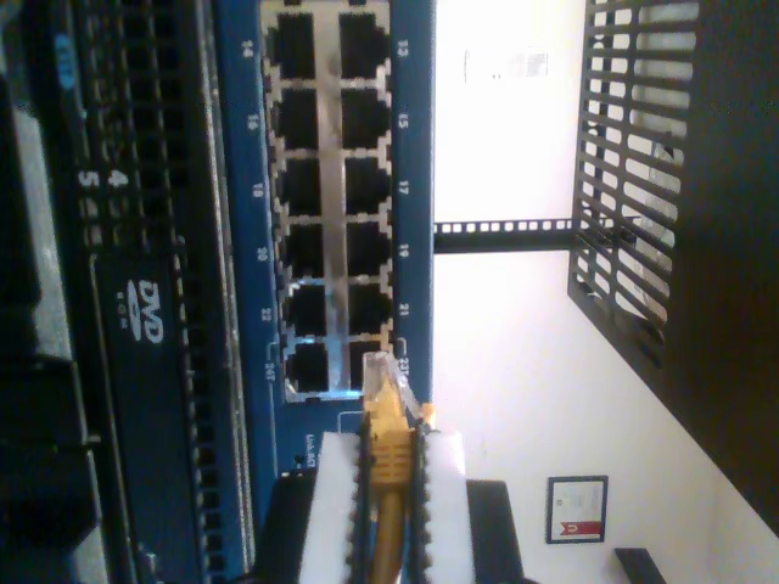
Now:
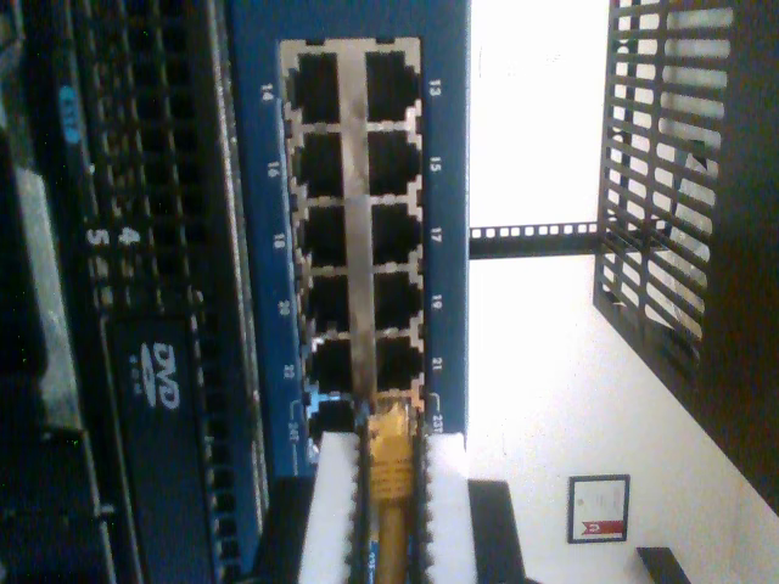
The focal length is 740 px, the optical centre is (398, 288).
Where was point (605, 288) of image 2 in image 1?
[579, 279]
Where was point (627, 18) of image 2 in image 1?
[603, 14]
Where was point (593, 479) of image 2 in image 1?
[572, 480]
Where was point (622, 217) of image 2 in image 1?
[596, 208]
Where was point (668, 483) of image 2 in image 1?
[646, 484]
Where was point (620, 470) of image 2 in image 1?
[598, 471]
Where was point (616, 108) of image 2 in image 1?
[591, 102]
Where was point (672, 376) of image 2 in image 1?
[640, 359]
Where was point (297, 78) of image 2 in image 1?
[276, 37]
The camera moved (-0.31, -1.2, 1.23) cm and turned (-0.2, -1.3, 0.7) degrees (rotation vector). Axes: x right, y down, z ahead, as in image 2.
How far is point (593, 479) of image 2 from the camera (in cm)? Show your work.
Match in image 1: (572, 480)
Lens distortion: small
With the camera's turn undone = (572, 480) rotated by (0.2, 1.3, -0.7) degrees = (592, 476)
Shift in y = 476 − 479 = -3 px, too small to triangulate
Estimated depth ≈ 366.6 cm
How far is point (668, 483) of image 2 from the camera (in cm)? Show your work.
Match in image 1: (646, 484)
Lens distortion: small
With the camera's turn undone = (646, 484) rotated by (0.2, 1.3, -0.7) degrees = (667, 480)
Shift in y = 480 − 483 = -3 px, too small to triangulate
Estimated depth ≈ 357.7 cm
